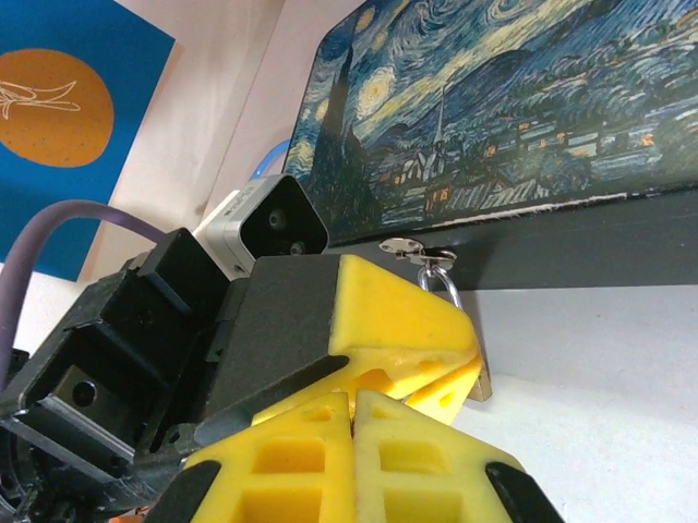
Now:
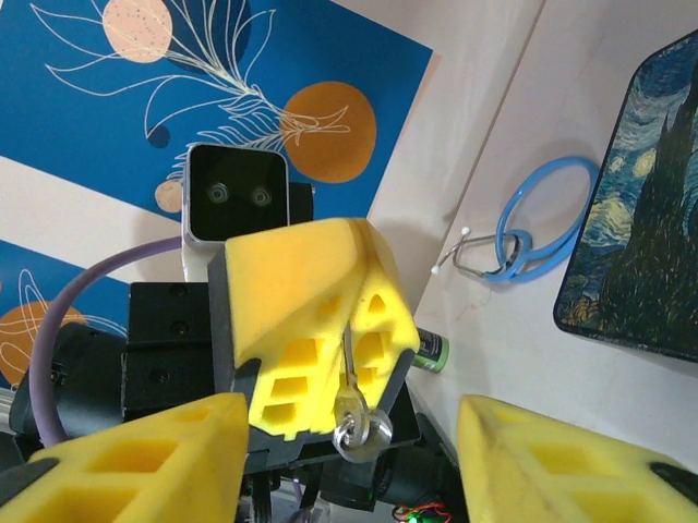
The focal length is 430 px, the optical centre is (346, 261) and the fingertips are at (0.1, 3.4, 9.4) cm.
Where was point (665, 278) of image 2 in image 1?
[331, 190]
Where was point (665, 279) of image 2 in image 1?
[331, 190]
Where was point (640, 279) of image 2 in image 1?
[317, 196]
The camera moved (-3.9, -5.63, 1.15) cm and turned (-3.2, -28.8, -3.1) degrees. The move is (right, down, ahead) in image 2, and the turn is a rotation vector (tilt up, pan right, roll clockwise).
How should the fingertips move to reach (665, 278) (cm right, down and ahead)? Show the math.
In image 1: (331, 190)
Lens distortion: small
Without the rotation = (331, 190) rotated by (3.2, 28.8, 3.1) degrees = (570, 160)
Parallax in y = 160 − 278 = -118 px
Pixels from centre = 160 − 261 = -101 px
Depth = (focal length × move down − pixels from centre × move ahead) ÷ parallax = (430 × (-5.63) − (-101) × 1.15) ÷ (-118) = (-2420.9 − (-116.15)) ÷ (-118) = -2304.75 ÷ (-118) = 19.5 cm
Right of the camera ≈ 14.7 cm
Down from the camera ≈ 0.8 cm
Offset = (right, down, depth) − fingertips = (14.7, 0.8, 19.5) − (0.1, 3.4, 9.4) = (14.6, -2.6, 10.1) cm
Is that point where the fingertips would close? no
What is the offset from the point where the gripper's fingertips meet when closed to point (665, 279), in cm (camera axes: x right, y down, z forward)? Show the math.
In image 1: (331, 190)
Lens distortion: small
Without the rotation = (331, 190) rotated by (3.2, 28.8, 3.1) degrees = (570, 160)
Parallax in y = 160 − 279 = -119 px
Pixels from centre = 160 − 261 = -101 px
Depth = (focal length × move down − pixels from centre × move ahead) ÷ parallax = (430 × (-5.63) − (-101) × 1.15) ÷ (-119) = (-2420.9 − (-116.15)) ÷ (-119) = -2304.75 ÷ (-119) = 19.4 cm
Right of the camera ≈ 14.6 cm
Down from the camera ≈ 0.8 cm
Offset = (right, down, depth) − fingertips = (14.6, 0.8, 19.4) − (0.1, 3.4, 9.4) = (14.5, -2.6, 10.0) cm
Is that point where the fingertips would close? no
